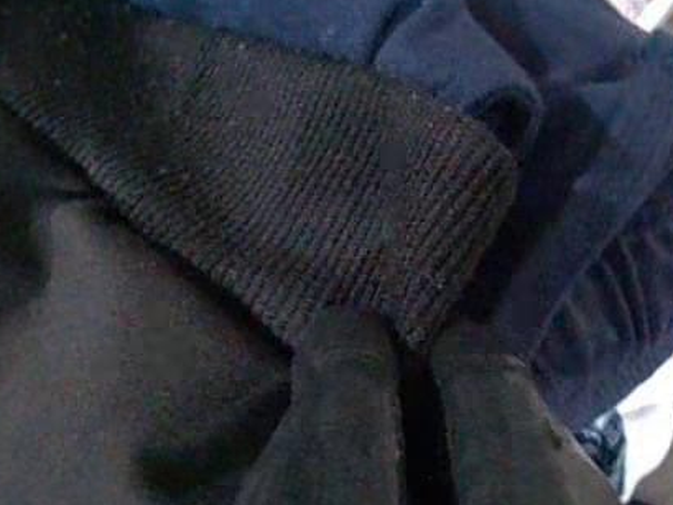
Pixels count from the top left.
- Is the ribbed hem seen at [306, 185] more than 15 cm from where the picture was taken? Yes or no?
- no
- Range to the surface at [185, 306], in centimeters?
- 11.3 cm
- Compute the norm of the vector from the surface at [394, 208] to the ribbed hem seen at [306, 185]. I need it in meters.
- 0.018 m
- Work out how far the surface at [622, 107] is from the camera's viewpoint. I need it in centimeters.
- 12.2 cm
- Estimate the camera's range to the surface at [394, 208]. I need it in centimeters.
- 10.1 cm
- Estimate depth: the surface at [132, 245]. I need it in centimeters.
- 12.0 cm
